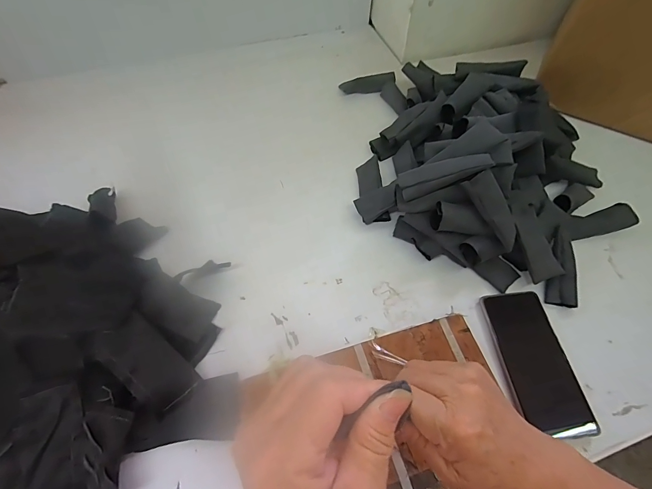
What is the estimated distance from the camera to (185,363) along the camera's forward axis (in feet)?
1.25

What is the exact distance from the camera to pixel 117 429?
1.061 ft

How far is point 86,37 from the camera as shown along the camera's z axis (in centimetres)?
73.7

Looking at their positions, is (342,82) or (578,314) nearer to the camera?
(578,314)

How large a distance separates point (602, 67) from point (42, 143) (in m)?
1.11

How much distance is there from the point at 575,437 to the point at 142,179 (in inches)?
26.39

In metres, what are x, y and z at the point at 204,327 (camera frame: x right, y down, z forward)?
(-0.146, 0.100, 0.409)

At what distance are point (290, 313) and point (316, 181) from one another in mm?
221

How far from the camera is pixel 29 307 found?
1.110 ft

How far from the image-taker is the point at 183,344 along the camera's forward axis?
38.9 cm

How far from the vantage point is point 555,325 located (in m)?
0.42

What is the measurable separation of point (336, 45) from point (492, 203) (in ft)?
1.79

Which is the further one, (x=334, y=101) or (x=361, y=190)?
(x=334, y=101)

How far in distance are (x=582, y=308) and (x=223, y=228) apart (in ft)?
1.60

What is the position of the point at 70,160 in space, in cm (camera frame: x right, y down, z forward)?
(-45.0, -14.8, 60.2)

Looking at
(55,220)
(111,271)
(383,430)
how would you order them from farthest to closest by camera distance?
(55,220) > (111,271) > (383,430)

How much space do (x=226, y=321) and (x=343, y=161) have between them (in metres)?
0.32

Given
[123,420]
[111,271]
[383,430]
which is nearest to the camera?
[383,430]

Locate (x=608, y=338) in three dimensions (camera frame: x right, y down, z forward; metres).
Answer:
(0.345, 0.115, 0.418)

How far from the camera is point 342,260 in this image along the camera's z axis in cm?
46.7

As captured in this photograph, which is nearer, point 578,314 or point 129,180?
point 578,314

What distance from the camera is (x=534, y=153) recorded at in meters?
0.48

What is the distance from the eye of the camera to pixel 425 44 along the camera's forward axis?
69.1cm
